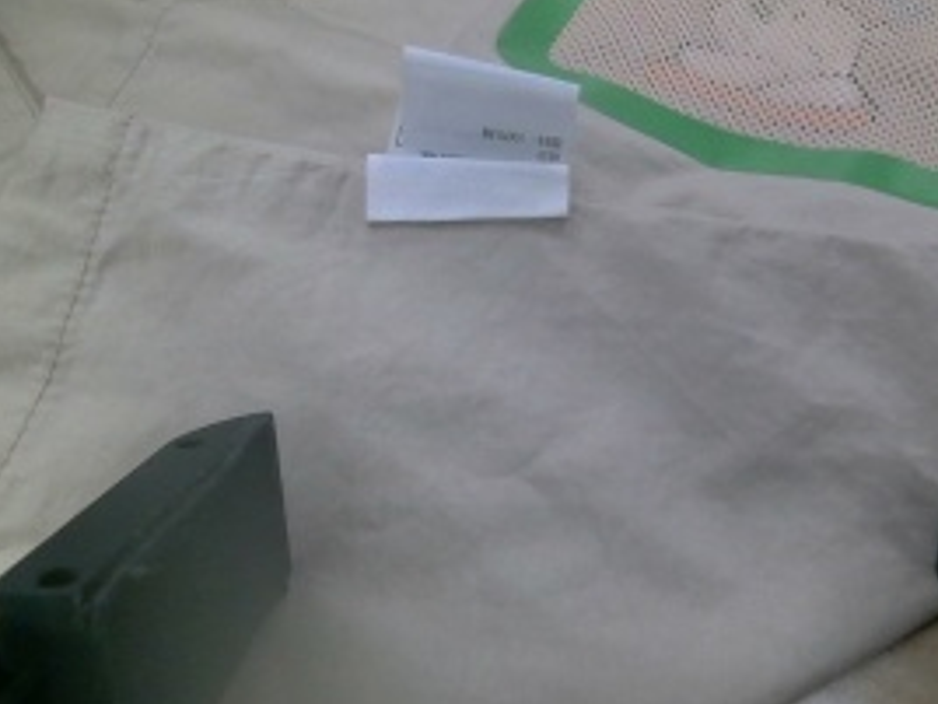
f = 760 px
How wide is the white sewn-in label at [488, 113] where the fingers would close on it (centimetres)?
1.3
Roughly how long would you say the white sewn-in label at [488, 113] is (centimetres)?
2.6
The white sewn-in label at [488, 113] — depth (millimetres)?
114
